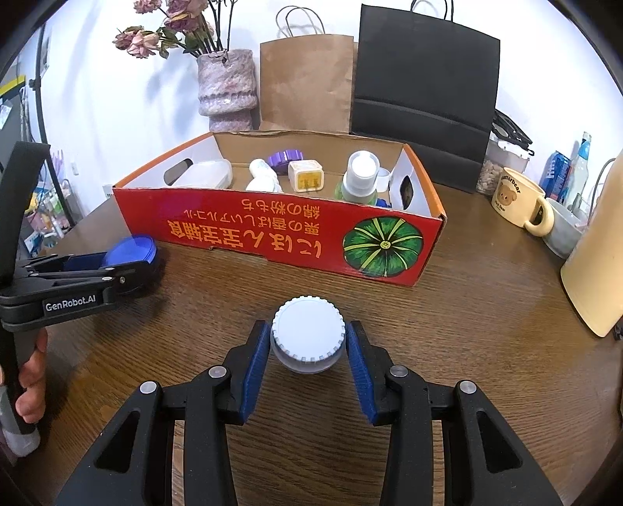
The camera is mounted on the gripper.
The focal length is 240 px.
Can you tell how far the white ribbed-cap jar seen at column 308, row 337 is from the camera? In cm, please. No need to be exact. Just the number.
11
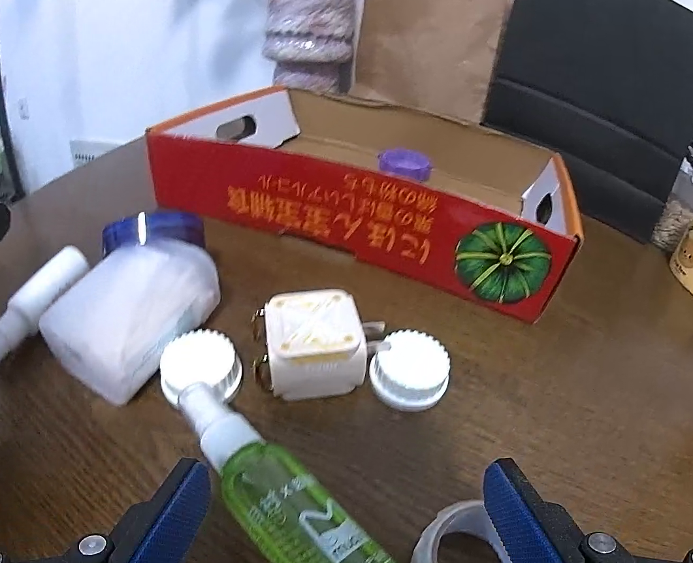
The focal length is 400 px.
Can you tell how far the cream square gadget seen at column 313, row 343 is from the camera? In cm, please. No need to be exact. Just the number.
17
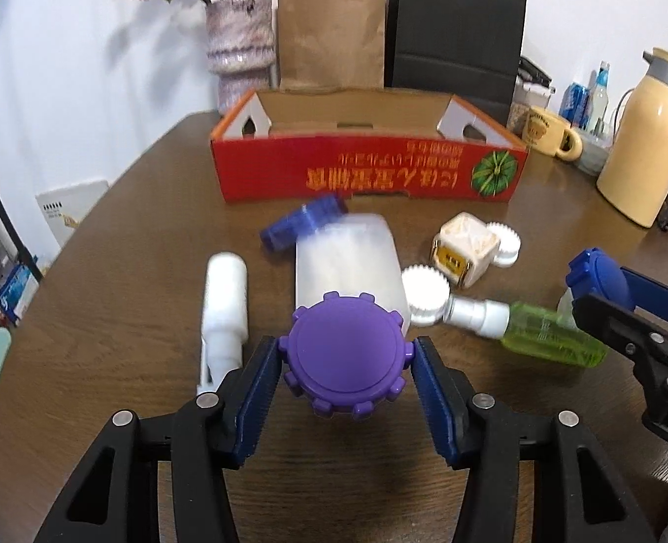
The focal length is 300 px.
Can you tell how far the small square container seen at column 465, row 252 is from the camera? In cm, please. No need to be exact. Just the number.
20
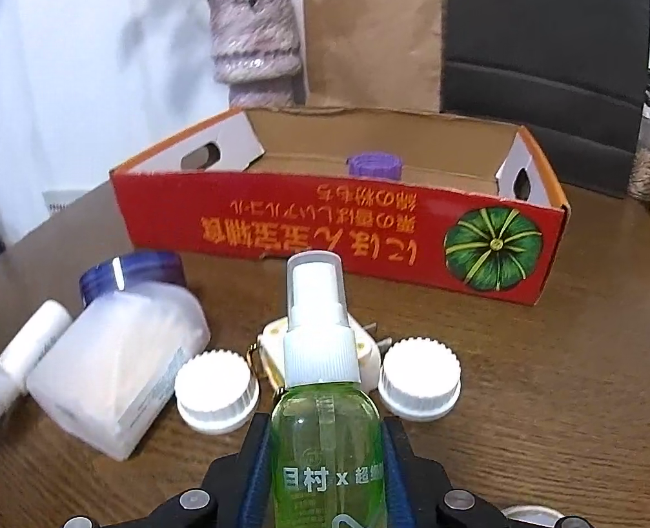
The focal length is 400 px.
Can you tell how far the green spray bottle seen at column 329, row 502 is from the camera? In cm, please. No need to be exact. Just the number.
9
